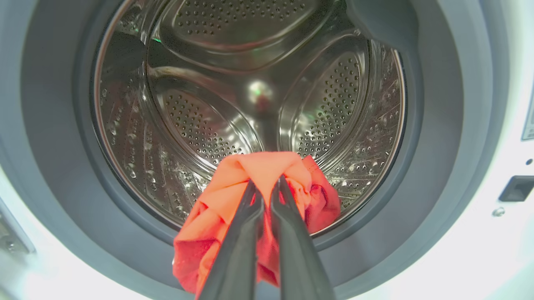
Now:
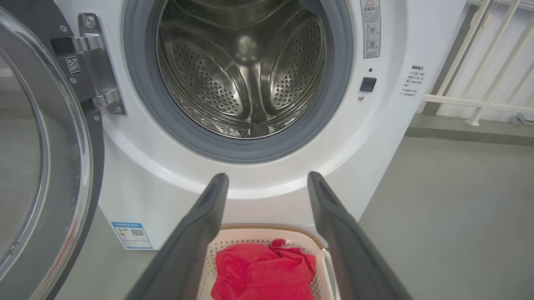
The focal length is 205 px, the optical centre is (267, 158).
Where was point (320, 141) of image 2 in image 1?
[400, 283]
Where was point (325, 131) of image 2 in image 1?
[411, 268]
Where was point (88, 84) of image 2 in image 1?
out of view
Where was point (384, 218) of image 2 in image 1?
out of view
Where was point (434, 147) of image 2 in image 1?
hidden
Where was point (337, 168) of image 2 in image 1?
out of view
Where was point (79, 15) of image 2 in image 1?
out of view
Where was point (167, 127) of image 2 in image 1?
[107, 271]
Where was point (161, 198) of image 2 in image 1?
out of view
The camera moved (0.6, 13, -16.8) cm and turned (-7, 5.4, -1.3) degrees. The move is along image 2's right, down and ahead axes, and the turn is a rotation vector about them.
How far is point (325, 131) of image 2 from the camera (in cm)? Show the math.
Match in image 1: (411, 268)
Lens distortion: small
Corrected for the turn = (411, 268) rotated by (7, -5.4, 1.3) degrees = (375, 235)
Disparity in y = 235 − 131 = 104 px
Pixels from centre = 235 − 158 = 77 px
Depth = (focal length × move down − pixels from centre × move ahead) ÷ disparity = (205 × 13 − 77 × (-16.8)) ÷ 104 = (2665 − (-1293.6)) ÷ 104 = 3958.6 ÷ 104 = 38.1 cm
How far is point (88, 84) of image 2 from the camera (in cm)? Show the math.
Match in image 1: out of view, so can't triangulate
Depth ≈ 25.7 cm
